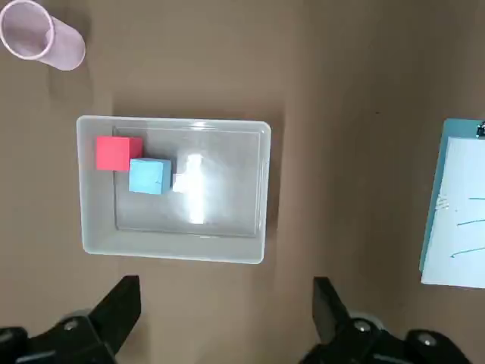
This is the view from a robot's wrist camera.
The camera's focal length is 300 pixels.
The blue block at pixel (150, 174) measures 2.9 in across.
